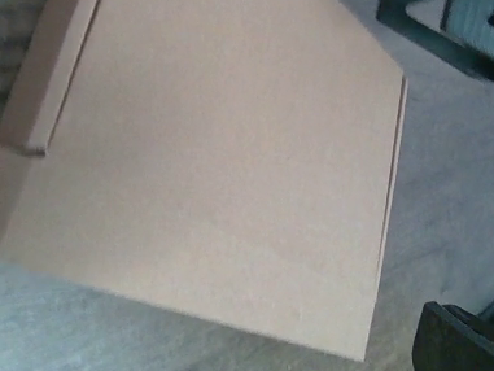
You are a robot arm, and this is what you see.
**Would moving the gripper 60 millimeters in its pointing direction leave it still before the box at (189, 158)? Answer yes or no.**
yes

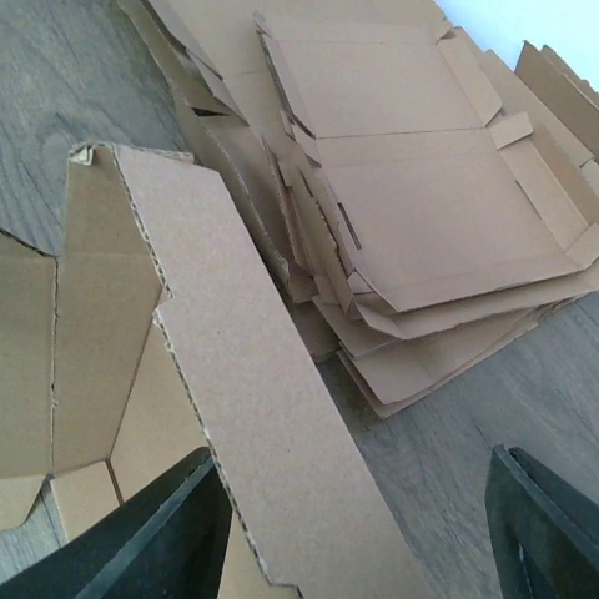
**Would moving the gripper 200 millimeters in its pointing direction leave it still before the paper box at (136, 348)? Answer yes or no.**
no

